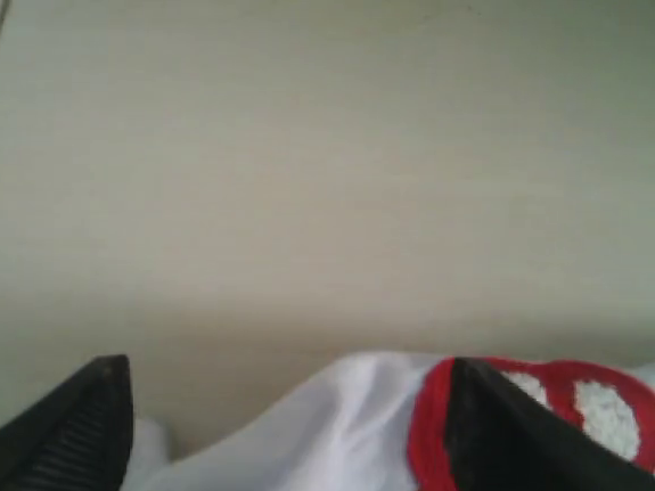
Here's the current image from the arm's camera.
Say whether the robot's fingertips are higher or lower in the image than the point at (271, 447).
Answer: Higher.
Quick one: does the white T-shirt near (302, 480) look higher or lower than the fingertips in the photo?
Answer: Lower.
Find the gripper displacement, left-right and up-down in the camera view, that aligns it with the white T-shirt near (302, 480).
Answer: Right 3 mm, down 68 mm.
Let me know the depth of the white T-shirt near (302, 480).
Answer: Approximately 190 mm.
